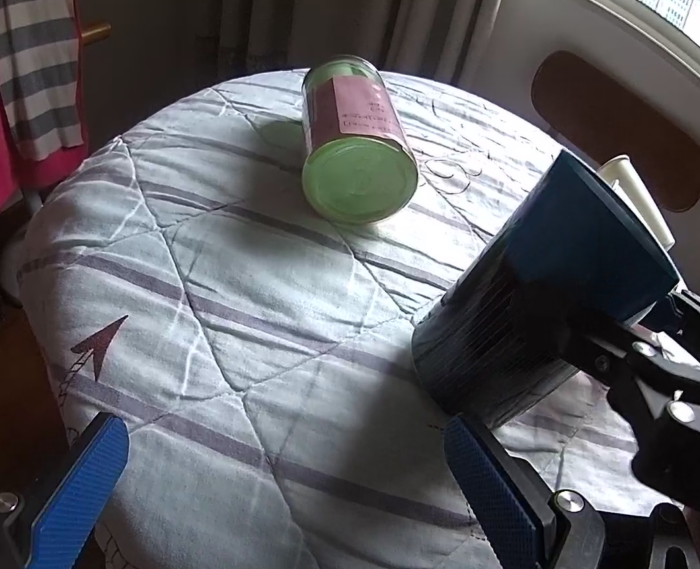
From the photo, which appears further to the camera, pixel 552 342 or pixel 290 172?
pixel 290 172

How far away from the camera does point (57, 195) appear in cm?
23.0

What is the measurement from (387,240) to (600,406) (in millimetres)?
166

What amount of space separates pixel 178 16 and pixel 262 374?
4.306 ft

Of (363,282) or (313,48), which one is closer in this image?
(363,282)

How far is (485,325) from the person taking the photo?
148mm

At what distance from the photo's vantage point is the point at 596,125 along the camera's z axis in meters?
0.69

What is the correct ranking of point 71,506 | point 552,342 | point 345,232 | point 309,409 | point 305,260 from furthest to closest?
1. point 345,232
2. point 305,260
3. point 309,409
4. point 552,342
5. point 71,506

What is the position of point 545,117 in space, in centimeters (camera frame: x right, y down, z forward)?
(42.8, -35.2, 74.6)

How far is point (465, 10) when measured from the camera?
2.256 feet

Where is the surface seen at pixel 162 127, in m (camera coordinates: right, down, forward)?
(-0.140, -0.124, 0.274)

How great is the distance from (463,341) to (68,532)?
0.482ft

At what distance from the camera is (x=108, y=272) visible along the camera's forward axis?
181 mm

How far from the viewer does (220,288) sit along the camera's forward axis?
19.1 centimetres

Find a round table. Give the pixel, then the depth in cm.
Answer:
(240, 290), 19.3 cm

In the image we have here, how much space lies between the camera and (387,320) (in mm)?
205

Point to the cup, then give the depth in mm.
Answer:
(566,225), 115 mm

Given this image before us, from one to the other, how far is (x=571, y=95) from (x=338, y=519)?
86.7 centimetres

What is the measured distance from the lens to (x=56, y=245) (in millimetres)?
193
